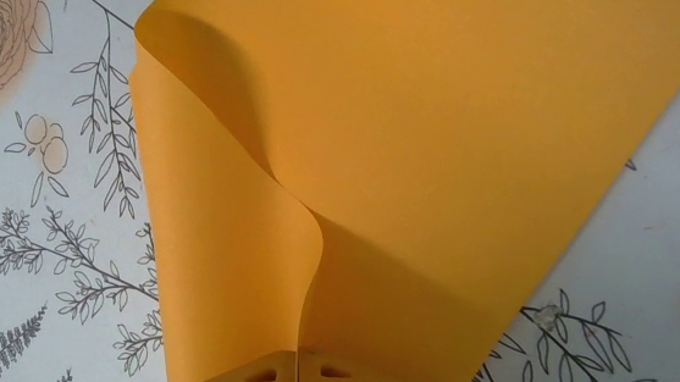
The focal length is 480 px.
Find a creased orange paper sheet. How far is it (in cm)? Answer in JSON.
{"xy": [393, 103], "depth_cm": 8.9}
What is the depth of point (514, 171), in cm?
8.1
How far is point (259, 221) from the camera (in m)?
0.099
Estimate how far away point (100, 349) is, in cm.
11.6
